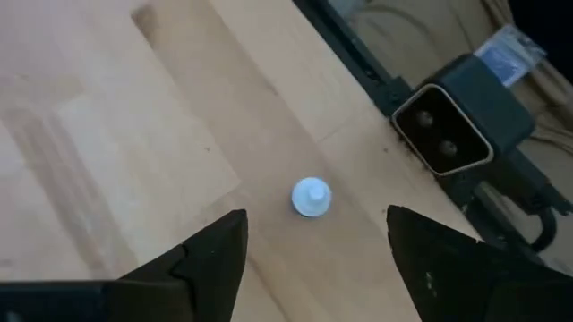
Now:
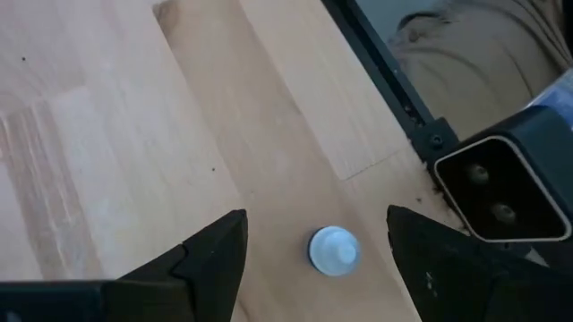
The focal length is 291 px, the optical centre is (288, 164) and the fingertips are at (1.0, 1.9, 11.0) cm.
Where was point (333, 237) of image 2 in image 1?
[307, 184]
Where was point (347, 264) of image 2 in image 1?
[324, 203]
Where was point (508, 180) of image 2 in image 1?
[446, 120]
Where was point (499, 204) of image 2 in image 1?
[444, 141]
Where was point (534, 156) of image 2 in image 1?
[460, 97]
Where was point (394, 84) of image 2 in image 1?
[354, 53]
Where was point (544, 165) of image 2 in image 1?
[469, 103]
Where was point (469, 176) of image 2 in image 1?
[419, 122]
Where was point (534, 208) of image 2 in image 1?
[467, 140]
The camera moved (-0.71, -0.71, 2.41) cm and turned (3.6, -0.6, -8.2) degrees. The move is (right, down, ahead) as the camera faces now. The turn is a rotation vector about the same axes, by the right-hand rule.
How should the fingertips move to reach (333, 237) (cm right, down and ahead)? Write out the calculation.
Same point in image 1: (307, 184)
Lens distortion: small
With the camera's turn undone = (307, 184) rotated by (-3.6, 0.6, 8.2) degrees = (306, 205)
Disparity in y = 205 - 237 = -32 px
Pixels from centre = 205 - 164 = 41 px
Depth = (focal length × move down - pixels from centre × move ahead) / disparity = (291 × (-0.71) - 41 × 2.41) / (-32) = (-206.61 - 98.81) / (-32) = -305.42 / (-32) = 9.5 cm
Right of the camera = (x - centre x) × depth / focal length = (333 - 288) × 9.5 / 291 = 1.5 cm
Down from the camera = (y - centre y) × depth / focal length = (237 - 164) × 9.5 / 291 = 2.4 cm
Offset = (right, down, depth) - fingertips = (1.5, 2.4, 9.5) - (1.0, 1.9, 11.0) = (0.5, 0.5, -1.5) cm
Between the fingers? yes
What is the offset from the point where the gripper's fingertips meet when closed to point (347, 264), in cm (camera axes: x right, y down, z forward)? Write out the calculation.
Same point in image 1: (324, 203)
Lens distortion: small
With the camera's turn undone = (324, 203) rotated by (-3.6, 0.6, 8.2) degrees = (320, 227)
Disparity in y = 227 - 264 = -37 px
Pixels from centre = 227 - 164 = 63 px
Depth = (focal length × move down - pixels from centre × move ahead) / disparity = (291 × (-0.71) - 63 × 2.41) / (-37) = (-206.61 - 151.83) / (-37) = -358.44 / (-37) = 9.7 cm
Right of the camera = (x - centre x) × depth / focal length = (347 - 288) × 9.7 / 291 = 2.0 cm
Down from the camera = (y - centre y) × depth / focal length = (264 - 164) × 9.7 / 291 = 3.3 cm
Offset = (right, down, depth) - fingertips = (2.0, 3.3, 9.7) - (1.0, 1.9, 11.0) = (1.0, 1.4, -1.3) cm
Between the fingers? yes
